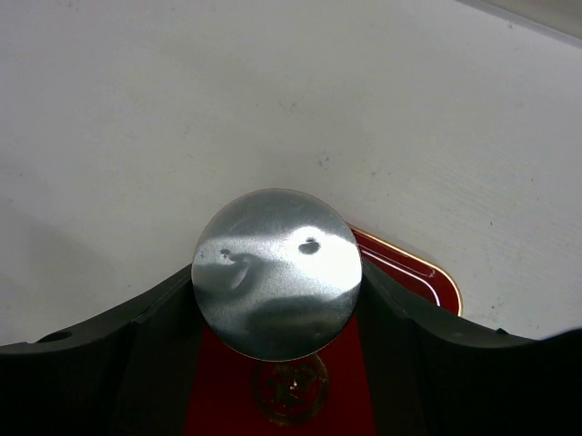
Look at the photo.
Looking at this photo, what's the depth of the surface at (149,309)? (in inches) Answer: 3.6 inches
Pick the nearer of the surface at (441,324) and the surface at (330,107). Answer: the surface at (441,324)
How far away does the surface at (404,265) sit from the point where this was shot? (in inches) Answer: 10.6 inches
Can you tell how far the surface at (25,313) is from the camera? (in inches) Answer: 10.7 inches
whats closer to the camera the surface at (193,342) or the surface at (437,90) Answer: the surface at (193,342)
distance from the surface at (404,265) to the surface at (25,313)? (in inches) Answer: 11.5 inches
